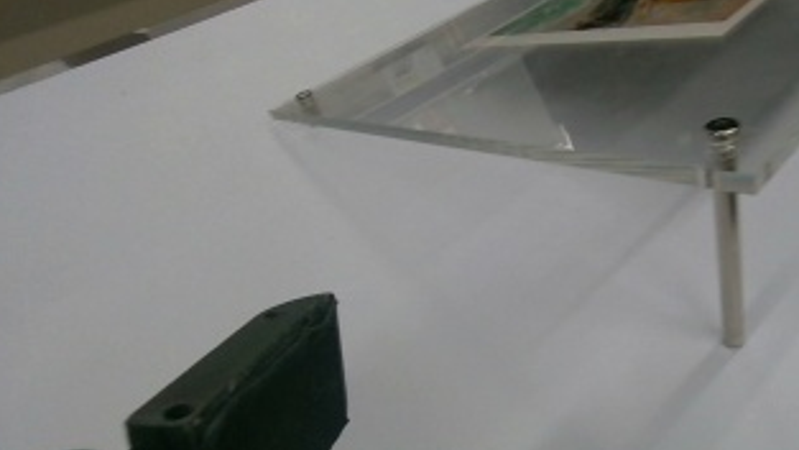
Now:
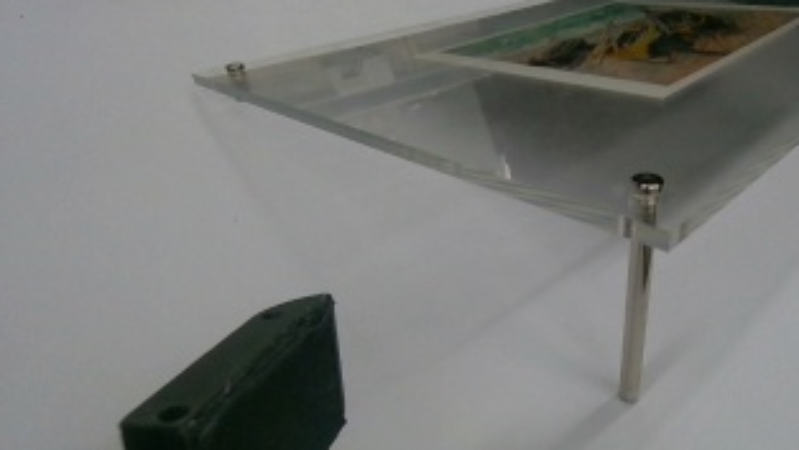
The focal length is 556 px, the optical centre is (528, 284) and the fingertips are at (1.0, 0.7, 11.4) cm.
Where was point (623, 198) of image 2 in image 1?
[698, 148]
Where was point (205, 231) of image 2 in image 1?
[307, 253]
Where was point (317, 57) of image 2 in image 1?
[370, 63]
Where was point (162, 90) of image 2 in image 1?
[247, 132]
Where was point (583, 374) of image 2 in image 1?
[683, 326]
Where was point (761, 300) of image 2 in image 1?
out of view
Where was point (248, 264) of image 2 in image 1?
[349, 276]
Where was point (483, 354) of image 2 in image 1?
[582, 322]
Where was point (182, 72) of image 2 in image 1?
[260, 111]
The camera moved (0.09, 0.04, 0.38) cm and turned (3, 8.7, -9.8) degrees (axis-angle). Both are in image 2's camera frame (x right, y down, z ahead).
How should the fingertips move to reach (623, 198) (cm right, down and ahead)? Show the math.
Match in image 1: (698, 148)
Lens distortion: small
With the camera's turn undone = (698, 148) rotated by (-3, -8.7, 9.8) degrees = (625, 205)
Shift in y = 205 - 198 = 7 px, too small to triangulate
Depth by eye ~ 10.7 cm
Right of the camera = (x - centre x) * depth / focal length = (623 - 528) * 10.7 / 556 = 1.8 cm
Down from the camera = (y - centre y) * depth / focal length = (198 - 284) * 10.7 / 556 = -1.7 cm
From the fingertips = (right, down, depth) - fingertips = (1.8, -1.7, 10.7) - (1.0, 0.7, 11.4) = (0.8, -2.4, -0.7) cm
Between the fingers? no
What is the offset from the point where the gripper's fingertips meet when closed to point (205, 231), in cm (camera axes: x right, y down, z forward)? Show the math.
Match in image 1: (307, 253)
Lens distortion: small
With the camera's turn undone = (307, 253) rotated by (-3, -8.7, 9.8) degrees = (210, 233)
Shift in x = 210 - 205 = 5 px, too small to triangulate
Depth by eye ~ 19.4 cm
Right of the camera = (x - centre x) * depth / focal length = (205 - 528) * 19.4 / 556 = -11.3 cm
Down from the camera = (y - centre y) * depth / focal length = (231 - 284) * 19.4 / 556 = -1.8 cm
From the fingertips = (right, down, depth) - fingertips = (-11.3, -1.8, 19.4) - (1.0, 0.7, 11.4) = (-12.3, -2.5, 8.0) cm
Between the fingers? no
